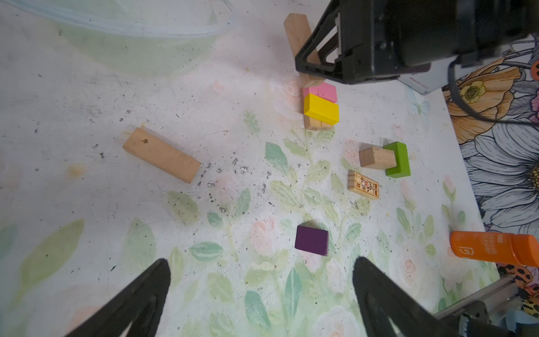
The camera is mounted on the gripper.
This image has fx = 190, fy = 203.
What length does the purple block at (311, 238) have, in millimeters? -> 42 mm
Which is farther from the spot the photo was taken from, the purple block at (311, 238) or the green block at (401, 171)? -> the green block
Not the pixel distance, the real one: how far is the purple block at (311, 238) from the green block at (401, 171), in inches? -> 9.1 in
